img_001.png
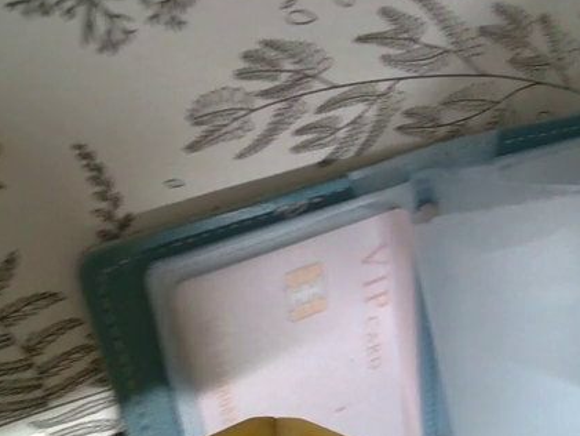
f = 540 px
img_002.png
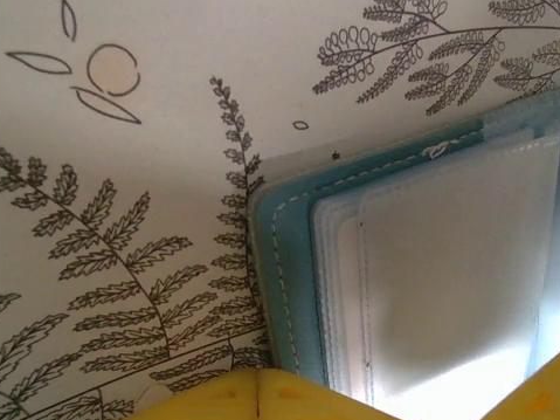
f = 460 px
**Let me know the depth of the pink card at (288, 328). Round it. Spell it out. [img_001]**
twelve centimetres

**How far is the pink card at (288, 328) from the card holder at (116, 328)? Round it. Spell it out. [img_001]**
four centimetres

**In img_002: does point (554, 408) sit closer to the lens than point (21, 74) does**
no

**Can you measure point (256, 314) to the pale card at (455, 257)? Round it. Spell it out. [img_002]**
five centimetres

